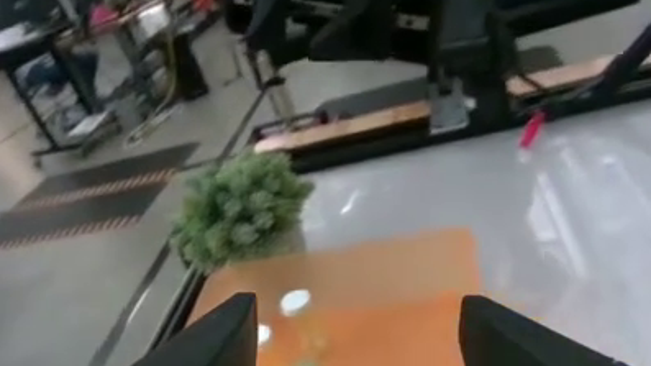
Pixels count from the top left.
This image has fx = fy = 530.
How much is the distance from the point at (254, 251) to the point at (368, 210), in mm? I get 184 mm.
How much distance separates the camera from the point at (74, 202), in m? Close to 3.51 m.
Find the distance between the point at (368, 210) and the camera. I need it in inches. 26 in from the camera.
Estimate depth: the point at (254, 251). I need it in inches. It's 20 in away.
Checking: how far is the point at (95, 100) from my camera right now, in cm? That's 445 cm.
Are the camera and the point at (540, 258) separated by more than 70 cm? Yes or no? No.
